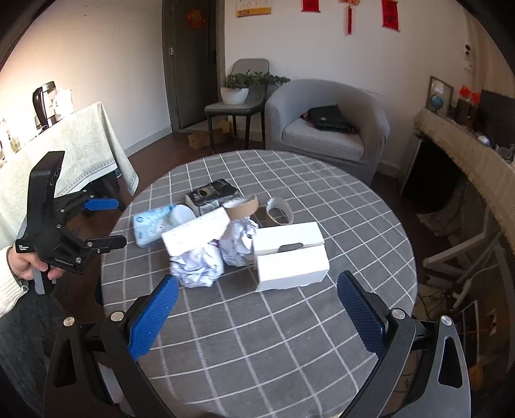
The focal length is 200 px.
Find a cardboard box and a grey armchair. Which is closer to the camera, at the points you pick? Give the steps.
Cardboard box: at (290, 253), depth ≈ 19.0 cm
Grey armchair: at (356, 154), depth ≈ 95.0 cm
Compare the depths: 19.0 < 95.0
Answer: cardboard box
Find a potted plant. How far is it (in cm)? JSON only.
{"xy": [235, 93], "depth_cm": 126.4}
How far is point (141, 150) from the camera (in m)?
1.869
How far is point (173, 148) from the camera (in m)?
1.821
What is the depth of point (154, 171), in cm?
146.9
